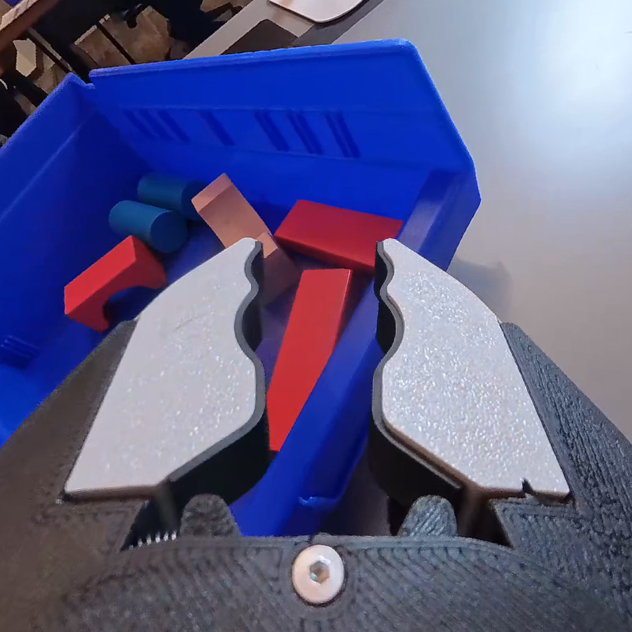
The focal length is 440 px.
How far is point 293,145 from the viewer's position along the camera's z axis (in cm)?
21.5

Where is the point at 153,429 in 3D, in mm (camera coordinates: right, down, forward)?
(-26, 18, 73)

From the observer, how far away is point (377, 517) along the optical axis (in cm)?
18.0

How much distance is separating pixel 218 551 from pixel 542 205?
207mm

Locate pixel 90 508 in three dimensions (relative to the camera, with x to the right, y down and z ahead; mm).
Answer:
(-31, 26, 63)

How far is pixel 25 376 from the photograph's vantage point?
323 mm

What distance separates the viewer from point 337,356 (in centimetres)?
15.4

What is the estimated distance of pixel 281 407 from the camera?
187 mm

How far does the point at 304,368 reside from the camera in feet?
0.623

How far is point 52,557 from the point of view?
0.191 feet

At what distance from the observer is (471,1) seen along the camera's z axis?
0.294 meters

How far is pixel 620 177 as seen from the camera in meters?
0.191

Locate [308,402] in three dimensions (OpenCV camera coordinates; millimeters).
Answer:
(-2, 28, 152)
